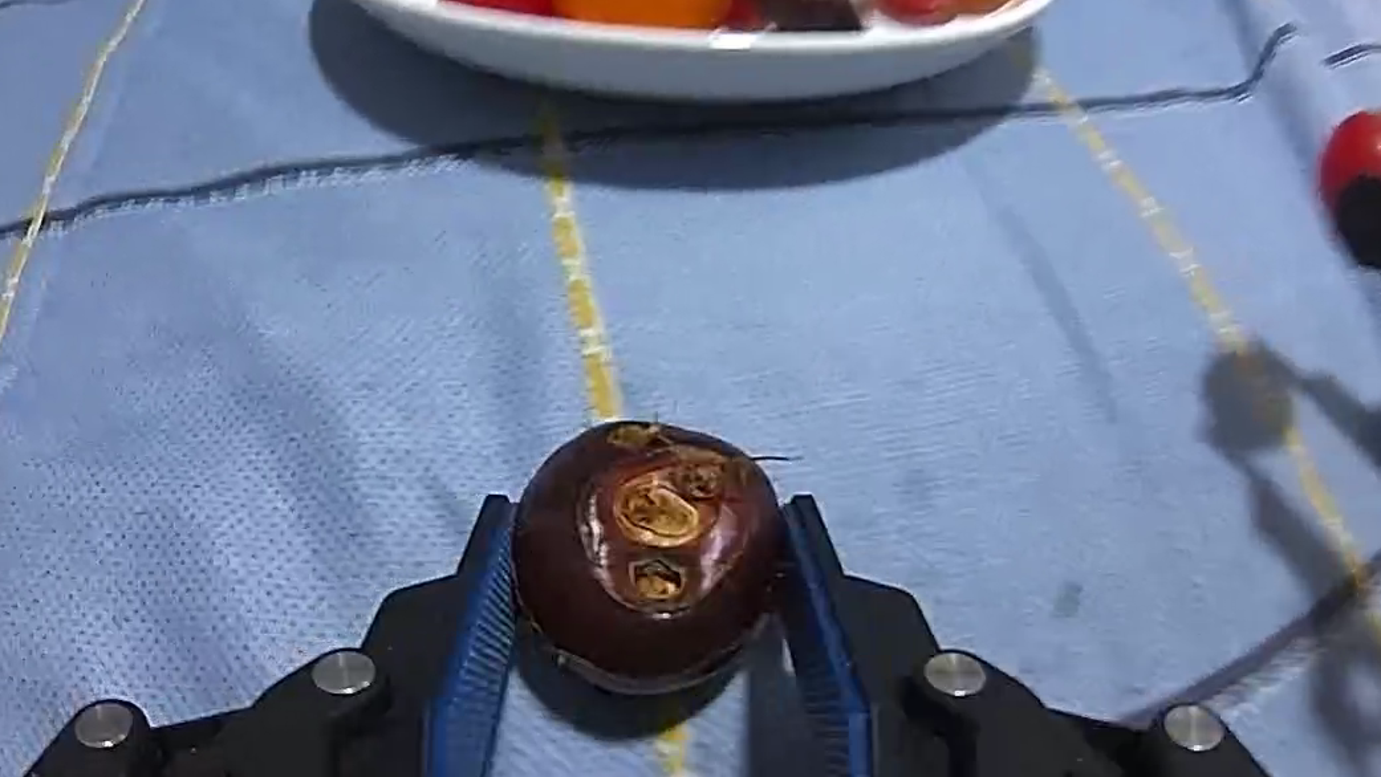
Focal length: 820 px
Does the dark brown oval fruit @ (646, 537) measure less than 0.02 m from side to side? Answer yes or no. No.
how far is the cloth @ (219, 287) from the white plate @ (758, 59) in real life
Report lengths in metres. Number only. 0.134
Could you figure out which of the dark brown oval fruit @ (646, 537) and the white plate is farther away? white plate
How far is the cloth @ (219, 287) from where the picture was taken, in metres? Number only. 0.173
